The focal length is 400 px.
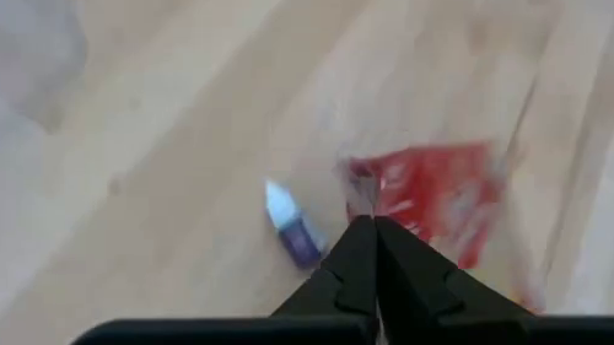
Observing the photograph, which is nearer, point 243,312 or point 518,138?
point 243,312

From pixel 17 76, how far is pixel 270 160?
0.147 metres

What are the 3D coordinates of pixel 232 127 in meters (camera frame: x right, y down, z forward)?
(-0.043, -0.027, 0.237)

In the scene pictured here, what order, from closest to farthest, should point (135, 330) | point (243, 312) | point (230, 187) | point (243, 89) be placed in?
1. point (135, 330)
2. point (243, 312)
3. point (230, 187)
4. point (243, 89)

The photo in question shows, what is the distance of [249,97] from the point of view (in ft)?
0.804

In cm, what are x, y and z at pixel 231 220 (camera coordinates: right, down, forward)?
(-4.0, 2.6, 21.9)

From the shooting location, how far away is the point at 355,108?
254mm

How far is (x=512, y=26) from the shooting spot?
0.992 ft

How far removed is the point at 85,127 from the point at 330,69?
0.149 metres

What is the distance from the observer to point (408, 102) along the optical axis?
0.860 ft

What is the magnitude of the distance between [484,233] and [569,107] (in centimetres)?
13.3

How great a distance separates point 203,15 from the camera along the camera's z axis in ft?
0.854

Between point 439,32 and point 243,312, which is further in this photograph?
point 439,32

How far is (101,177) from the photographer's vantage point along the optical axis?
0.217m

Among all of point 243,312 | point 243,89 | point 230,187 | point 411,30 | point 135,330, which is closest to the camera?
point 135,330

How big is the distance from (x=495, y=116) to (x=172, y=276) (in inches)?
9.00

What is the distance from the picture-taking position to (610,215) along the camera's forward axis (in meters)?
0.256

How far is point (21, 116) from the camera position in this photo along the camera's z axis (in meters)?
0.221

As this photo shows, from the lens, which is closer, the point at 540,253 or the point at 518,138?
the point at 540,253

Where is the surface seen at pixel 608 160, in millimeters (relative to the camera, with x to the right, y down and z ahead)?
(219, -9, 272)

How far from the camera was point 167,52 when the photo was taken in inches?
9.73

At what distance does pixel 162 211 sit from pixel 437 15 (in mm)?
238

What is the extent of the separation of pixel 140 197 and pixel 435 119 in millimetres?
186
